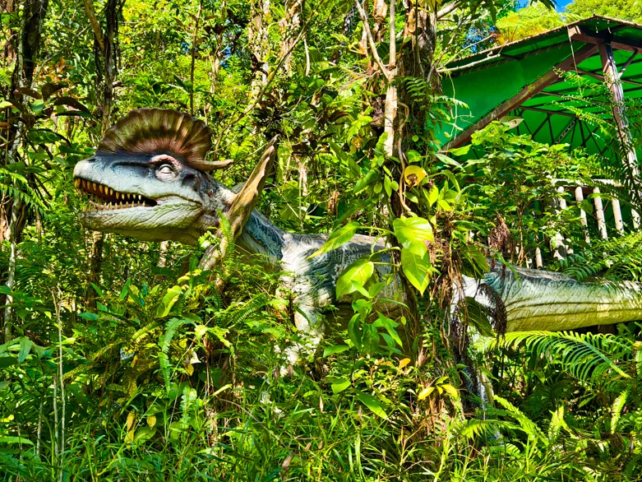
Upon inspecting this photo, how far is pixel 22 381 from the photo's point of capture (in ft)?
7.87

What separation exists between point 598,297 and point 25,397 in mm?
3533

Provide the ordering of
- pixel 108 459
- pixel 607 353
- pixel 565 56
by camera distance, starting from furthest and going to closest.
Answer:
pixel 565 56
pixel 607 353
pixel 108 459

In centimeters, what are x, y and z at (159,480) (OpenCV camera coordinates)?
(-42, 62, 171)

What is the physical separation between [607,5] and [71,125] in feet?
74.1

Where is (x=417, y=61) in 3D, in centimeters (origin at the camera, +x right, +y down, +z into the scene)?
(40, -74, 273)

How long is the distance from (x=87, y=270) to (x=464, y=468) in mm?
2269

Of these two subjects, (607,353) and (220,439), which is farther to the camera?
(607,353)

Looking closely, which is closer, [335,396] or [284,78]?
[335,396]

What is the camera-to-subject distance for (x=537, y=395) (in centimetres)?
363

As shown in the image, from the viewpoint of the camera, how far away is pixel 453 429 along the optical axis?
231cm

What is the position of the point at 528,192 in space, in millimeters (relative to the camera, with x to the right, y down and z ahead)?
(1435, -339, 4539)

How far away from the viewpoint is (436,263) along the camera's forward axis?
257 cm

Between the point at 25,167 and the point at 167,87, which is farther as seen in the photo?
the point at 167,87

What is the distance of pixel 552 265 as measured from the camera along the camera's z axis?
460 centimetres

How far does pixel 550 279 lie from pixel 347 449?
2604mm

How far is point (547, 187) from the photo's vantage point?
15.2 feet

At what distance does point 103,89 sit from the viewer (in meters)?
3.60

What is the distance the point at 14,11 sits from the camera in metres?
3.70

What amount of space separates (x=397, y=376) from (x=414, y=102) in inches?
43.3

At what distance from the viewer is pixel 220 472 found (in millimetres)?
1873

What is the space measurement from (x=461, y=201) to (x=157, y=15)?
4.10m

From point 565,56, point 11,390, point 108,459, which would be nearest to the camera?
point 108,459
